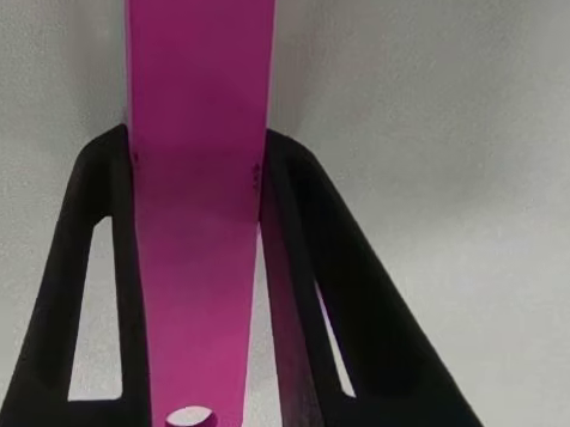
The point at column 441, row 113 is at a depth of 12.9 centimeters.
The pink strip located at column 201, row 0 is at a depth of 9.6 centimeters.
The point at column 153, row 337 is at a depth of 12.4 centimeters.
